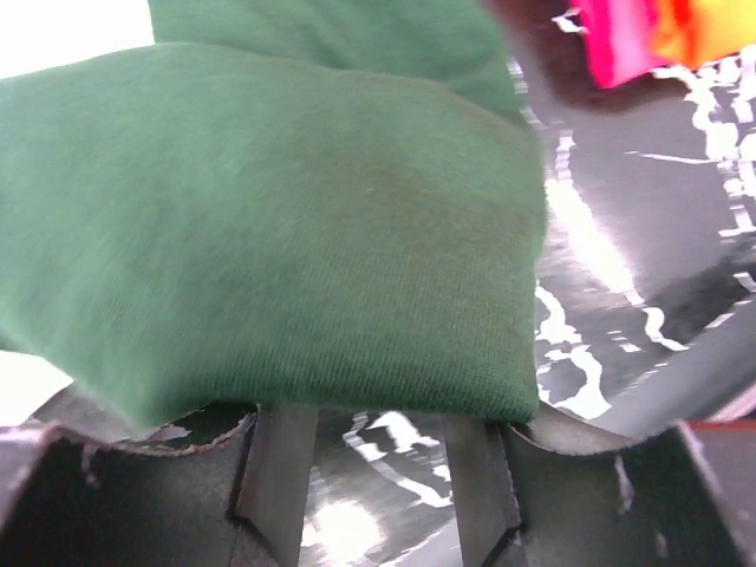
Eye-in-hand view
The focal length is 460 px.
Question: Tell me the gap between the fingertips and the orange t-shirt at (697, 32). A rough figure will do. Don't use digits.
Answer: thirteen centimetres

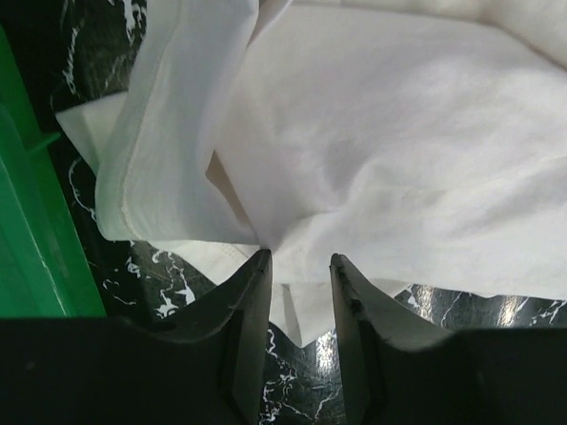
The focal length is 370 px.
Question: Tell me the gap between the fingertips and the green tray at (45, 273). A rough figure will do. Don't use digits.
Answer: ten centimetres

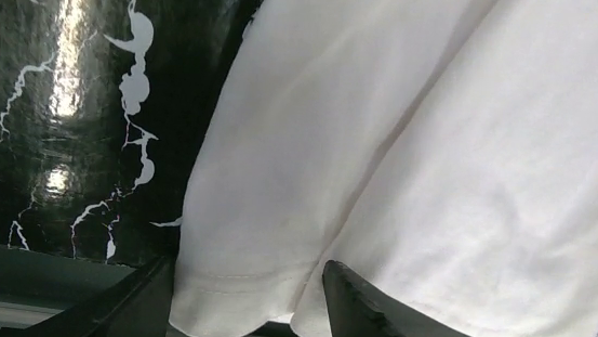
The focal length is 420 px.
Question: Tell me the gap between the fingertips and the white cloth at (460, 204). A rough figure will do. Don't use digits.
Answer: eight centimetres

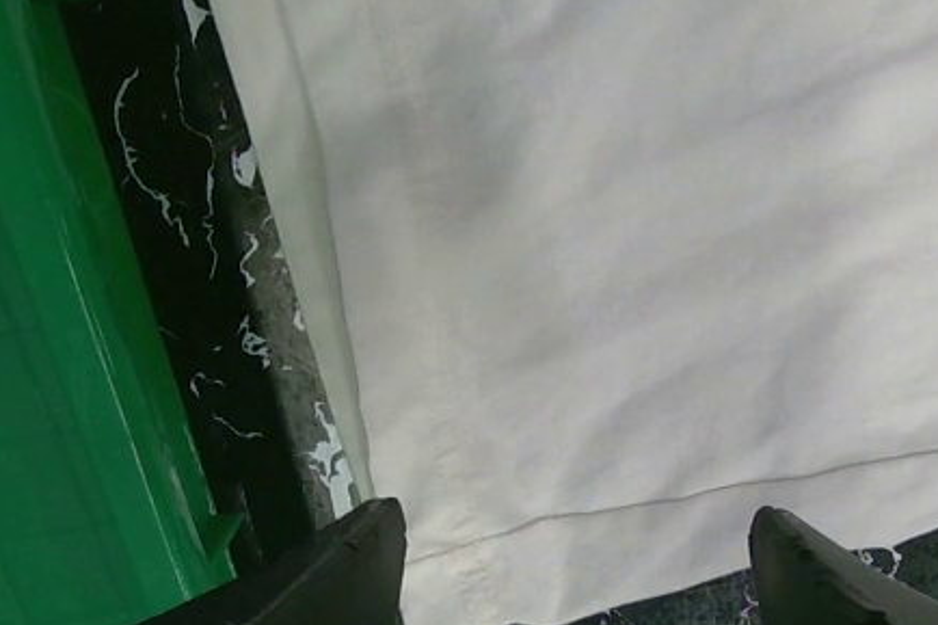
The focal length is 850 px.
Question: Tell me the gap between the fingertips and the green tray at (55, 515). A rough figure will do. Don't use digits.
Answer: sixteen centimetres

